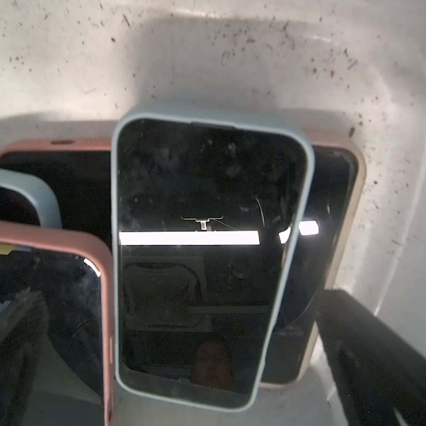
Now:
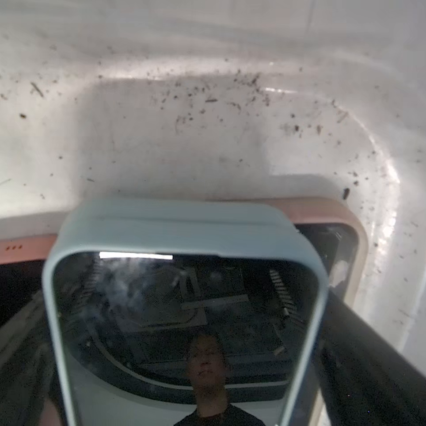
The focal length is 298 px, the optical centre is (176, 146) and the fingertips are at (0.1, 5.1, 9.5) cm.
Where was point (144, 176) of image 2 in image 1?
[193, 98]
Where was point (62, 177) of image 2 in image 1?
[132, 92]
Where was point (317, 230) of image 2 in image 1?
[324, 152]
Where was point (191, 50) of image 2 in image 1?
out of view
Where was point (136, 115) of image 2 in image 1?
[193, 47]
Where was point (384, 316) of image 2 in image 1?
[379, 248]
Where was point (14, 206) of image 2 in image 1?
[94, 111]
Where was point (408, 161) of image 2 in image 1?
[403, 105]
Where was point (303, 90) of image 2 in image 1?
[322, 38]
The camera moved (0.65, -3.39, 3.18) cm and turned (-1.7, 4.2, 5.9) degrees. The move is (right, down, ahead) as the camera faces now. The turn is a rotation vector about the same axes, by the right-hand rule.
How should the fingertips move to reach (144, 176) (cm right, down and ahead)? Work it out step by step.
Match in image 1: (193, 98)
Lens distortion: small
Corrected for the turn = (193, 98) rotated by (1.7, -4.2, -5.9) degrees = (166, 89)
Shift in y = 89 - 176 = -87 px
Pixels from centre = 89 - 146 = -57 px
Depth = (focal length * move down - pixels from centre * move ahead) / shift = (298 * (-3.39) - (-57) * 3.18) / (-87) = (-1010.22 - (-181.26)) / (-87) = -828.96 / (-87) = 9.5 cm
Right of the camera = (x - centre x) * depth / focal length = (144 - 176) * 9.5 / 298 = -1.0 cm
Down from the camera = (y - centre y) * depth / focal length = (176 - 146) * 9.5 / 298 = 1.0 cm
From the fingertips = (right, down, depth) - fingertips = (-1.0, 1.0, 9.5) - (0.1, 5.1, 9.5) = (-1.1, -4.1, 0.0) cm
Is that point where the fingertips would close? no
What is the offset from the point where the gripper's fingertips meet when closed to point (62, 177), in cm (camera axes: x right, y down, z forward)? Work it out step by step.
Match in image 1: (132, 92)
Lens distortion: small
Corrected for the turn = (132, 92) rotated by (1.7, -4.2, -5.9) degrees = (103, 88)
Shift in y = 88 - 177 = -89 px
Pixels from centre = 88 - 146 = -58 px
Depth = (focal length * move down - pixels from centre * move ahead) / shift = (298 * (-3.39) - (-58) * 3.18) / (-89) = (-1010.22 - (-184.44)) / (-89) = -825.78 / (-89) = 9.3 cm
Right of the camera = (x - centre x) * depth / focal length = (62 - 176) * 9.3 / 298 = -3.6 cm
Down from the camera = (y - centre y) * depth / focal length = (177 - 146) * 9.3 / 298 = 1.0 cm
From the fingertips = (right, down, depth) - fingertips = (-3.6, 1.0, 9.3) - (0.1, 5.1, 9.5) = (-3.7, -4.1, -0.2) cm
Is that point where the fingertips would close? no
